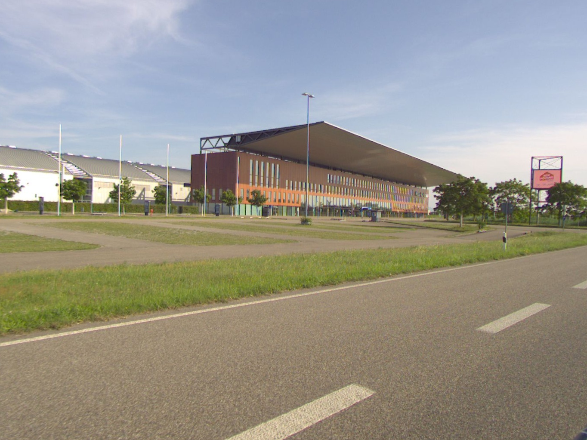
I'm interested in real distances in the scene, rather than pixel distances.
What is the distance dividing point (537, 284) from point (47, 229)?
3355 centimetres

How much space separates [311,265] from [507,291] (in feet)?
15.9

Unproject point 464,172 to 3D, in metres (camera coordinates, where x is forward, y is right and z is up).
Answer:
(77.79, 29.41, 8.00)

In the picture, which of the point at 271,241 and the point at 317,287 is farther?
the point at 271,241

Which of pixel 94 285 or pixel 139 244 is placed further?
pixel 139 244

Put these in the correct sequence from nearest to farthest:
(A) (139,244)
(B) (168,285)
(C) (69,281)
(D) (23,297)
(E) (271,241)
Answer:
(D) (23,297) < (B) (168,285) < (C) (69,281) < (A) (139,244) < (E) (271,241)

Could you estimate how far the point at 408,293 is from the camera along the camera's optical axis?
9029 millimetres

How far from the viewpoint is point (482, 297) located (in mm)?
8721

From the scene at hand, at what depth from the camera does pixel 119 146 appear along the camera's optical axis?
6315 centimetres

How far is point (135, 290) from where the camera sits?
26.7 ft

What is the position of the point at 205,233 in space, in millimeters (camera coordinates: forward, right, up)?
(36254, -7620, -1146)

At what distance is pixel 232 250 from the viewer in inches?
959

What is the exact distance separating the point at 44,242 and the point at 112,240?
4.08m

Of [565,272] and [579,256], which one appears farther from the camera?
[579,256]

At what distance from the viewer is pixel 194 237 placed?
105ft

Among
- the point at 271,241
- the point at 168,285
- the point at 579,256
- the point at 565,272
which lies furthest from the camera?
the point at 271,241

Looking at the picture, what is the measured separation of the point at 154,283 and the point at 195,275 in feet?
6.06

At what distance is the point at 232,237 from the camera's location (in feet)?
109

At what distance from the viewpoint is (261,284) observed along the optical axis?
28.8 ft

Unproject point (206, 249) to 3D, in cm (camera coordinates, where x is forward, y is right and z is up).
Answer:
(2430, -505, -163)

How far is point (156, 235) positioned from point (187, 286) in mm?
24501

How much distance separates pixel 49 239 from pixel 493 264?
23.6 meters

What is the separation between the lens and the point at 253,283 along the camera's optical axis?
8847 mm
